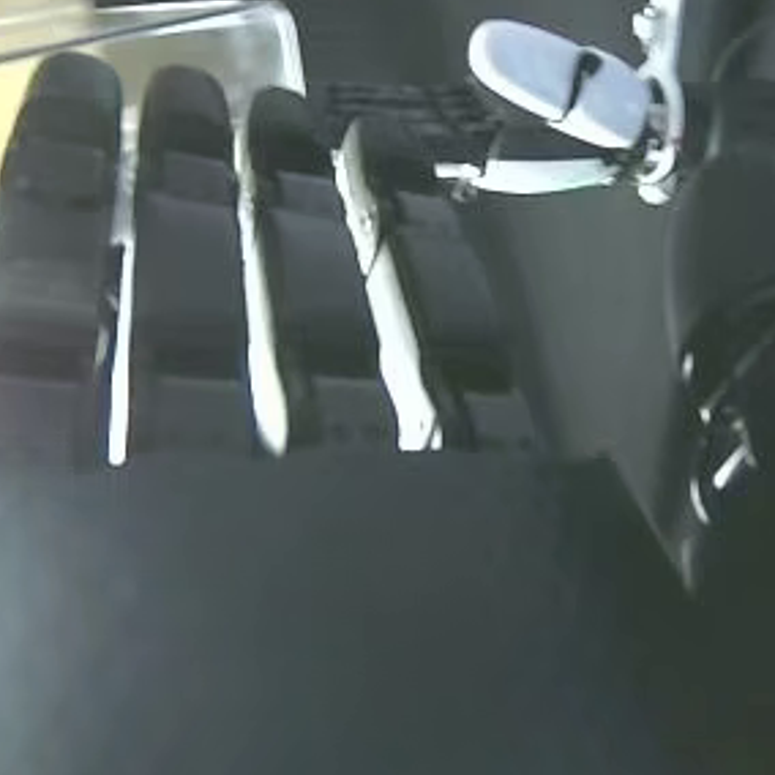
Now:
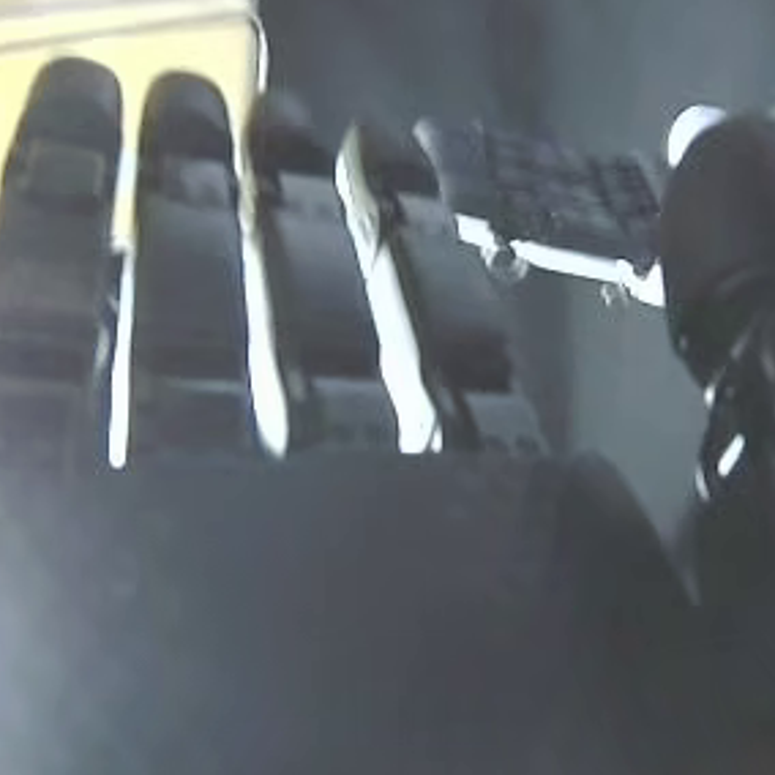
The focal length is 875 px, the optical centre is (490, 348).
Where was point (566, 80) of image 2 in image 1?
[455, 53]
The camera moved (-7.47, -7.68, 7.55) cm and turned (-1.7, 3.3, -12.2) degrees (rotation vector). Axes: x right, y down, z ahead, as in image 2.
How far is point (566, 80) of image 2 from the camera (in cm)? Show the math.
Match in image 1: (455, 53)
Lens distortion: small
Without the rotation = (455, 53) rotated by (1.7, -3.3, 12.2) degrees = (471, 17)
Parallax in x = 471 - 566 = -95 px
Pixels from centre = 471 - 490 = -19 px
Depth = (focal length * move right - pixels from centre * move ahead) / parallax = (875 * (-7.47) - (-19) * 7.55) / (-95) = (-6536.25 - (-143.45)) / (-95) = -6392.8 / (-95) = 67.3 cm
